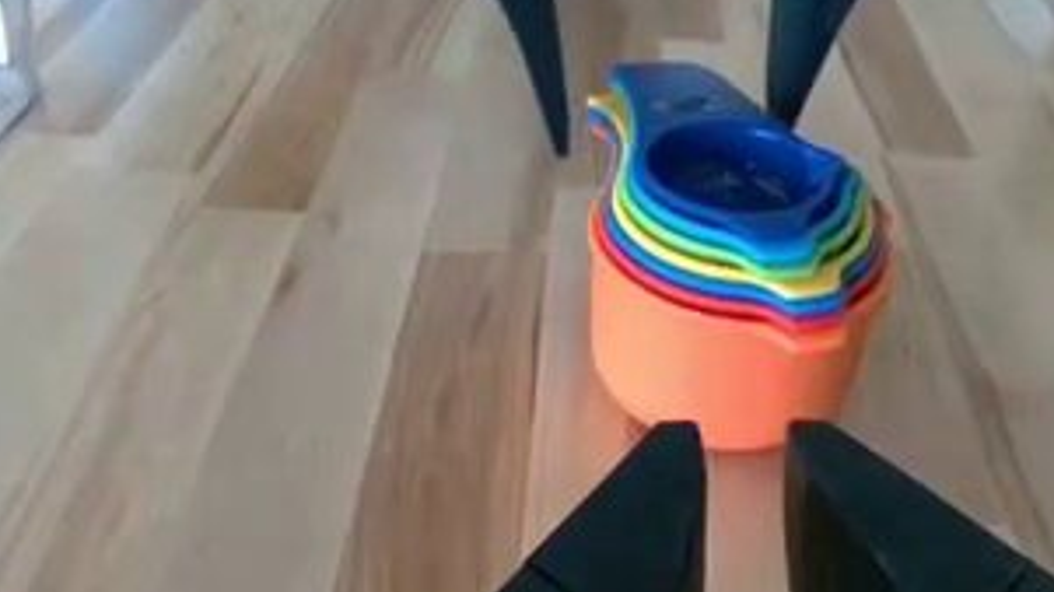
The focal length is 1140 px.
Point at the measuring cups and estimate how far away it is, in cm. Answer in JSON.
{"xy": [740, 271], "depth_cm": 28.5}
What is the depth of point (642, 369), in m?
0.306
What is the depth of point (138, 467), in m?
0.302
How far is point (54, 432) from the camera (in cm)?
31.0
